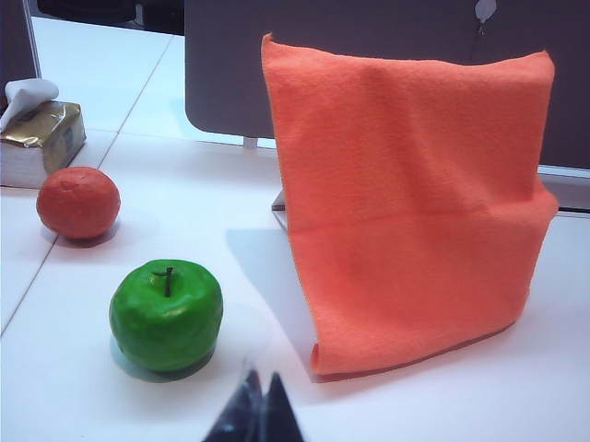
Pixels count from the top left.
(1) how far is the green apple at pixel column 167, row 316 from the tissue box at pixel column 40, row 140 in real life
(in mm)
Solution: approx. 317 mm
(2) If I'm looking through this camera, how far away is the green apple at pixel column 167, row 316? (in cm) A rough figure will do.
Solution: approx. 28 cm
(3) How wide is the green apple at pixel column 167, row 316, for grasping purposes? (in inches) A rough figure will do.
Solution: approx. 3 in
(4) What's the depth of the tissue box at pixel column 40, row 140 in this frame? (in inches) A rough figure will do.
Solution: approx. 19 in
